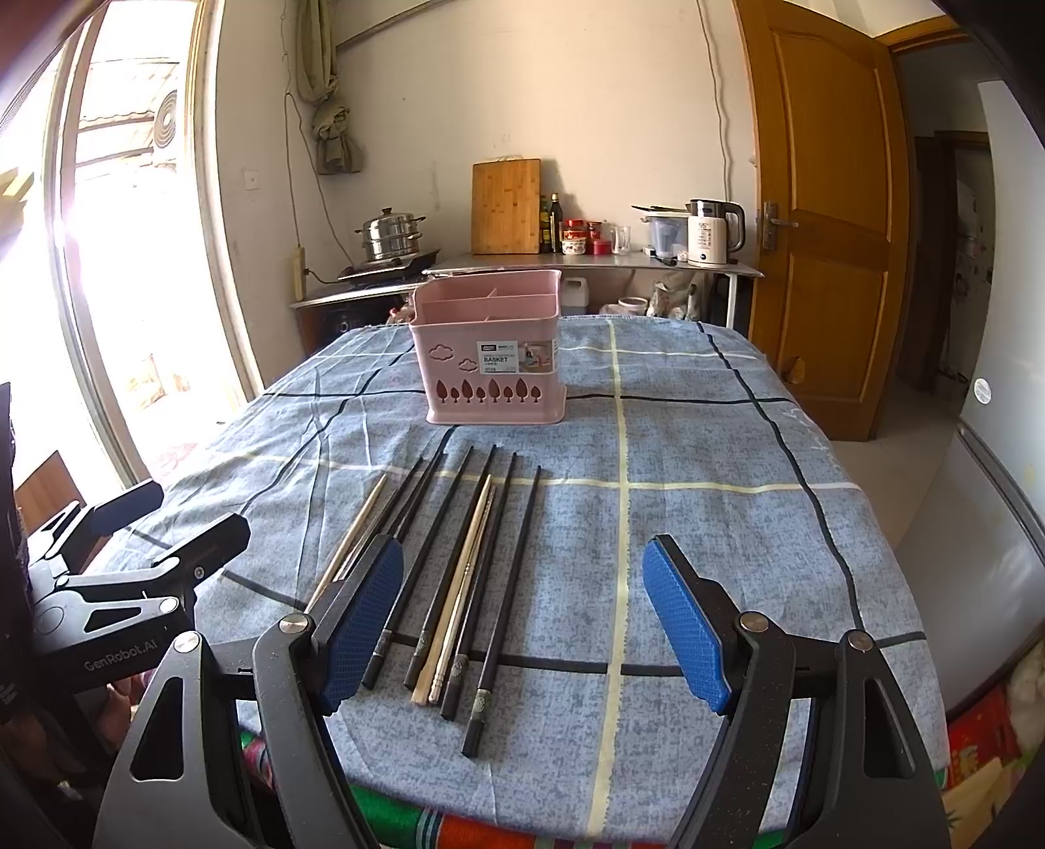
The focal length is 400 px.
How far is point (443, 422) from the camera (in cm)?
42.6
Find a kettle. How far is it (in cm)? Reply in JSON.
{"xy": [709, 228], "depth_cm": 108.9}
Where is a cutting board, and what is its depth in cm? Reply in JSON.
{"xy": [506, 190], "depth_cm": 150.2}
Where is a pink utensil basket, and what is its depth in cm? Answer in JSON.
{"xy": [484, 331], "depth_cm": 36.6}
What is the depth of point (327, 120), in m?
1.269
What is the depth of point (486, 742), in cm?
15.5
